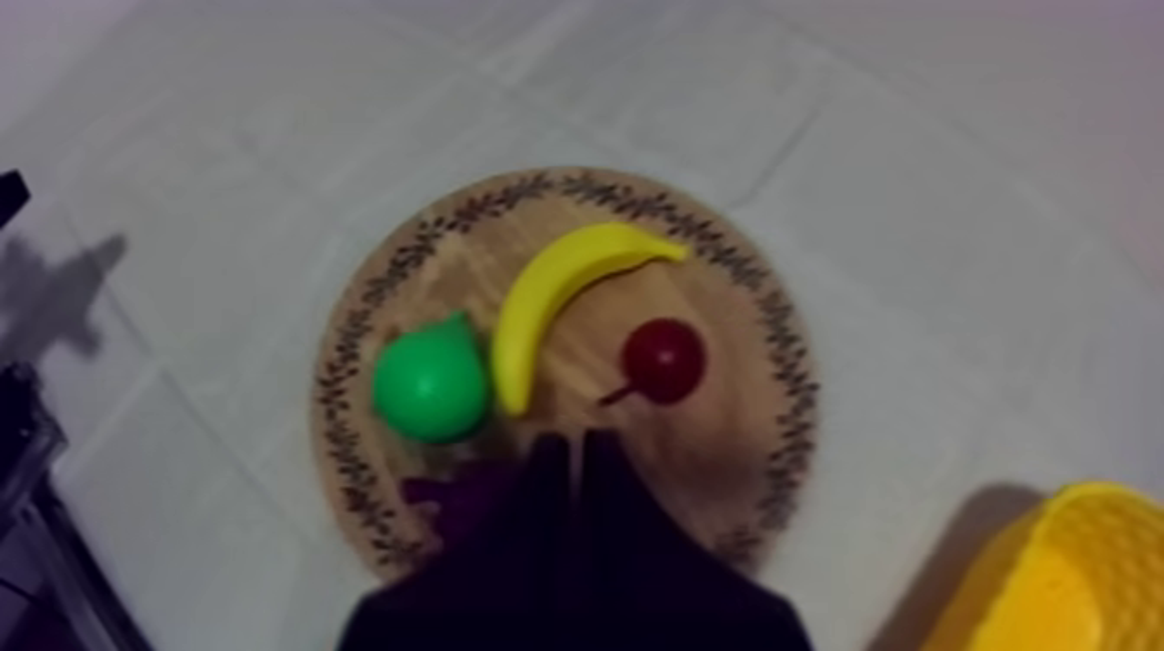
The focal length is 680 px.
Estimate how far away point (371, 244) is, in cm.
44.6
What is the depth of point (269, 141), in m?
0.488
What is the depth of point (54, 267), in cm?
45.0
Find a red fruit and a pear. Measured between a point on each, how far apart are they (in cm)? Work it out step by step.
Red fruit: pixel (664, 357), depth ≈ 36.5 cm
Pear: pixel (430, 378), depth ≈ 35.1 cm
Gap across the image ≈ 12.5 cm
Depth gap = 36.5 − 35.1 = 1.4 cm
Straight-line distance = √(gap across the image² + depth gap²) = √(12.5² + 1.4²) = 12.6 cm
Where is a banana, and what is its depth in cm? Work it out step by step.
Position in the image: (600, 250)
Edges: (492, 370), (639, 228)
Apparent size = √((639 − 492)² + (370 − 228)²) = 204 px
Physical size ≈ 12.5 cm
Depth = focal length × physical size / apparent size = 680 × 12.5 / 204 = 41.7 cm
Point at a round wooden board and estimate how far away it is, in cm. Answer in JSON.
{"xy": [717, 445], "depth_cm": 38.1}
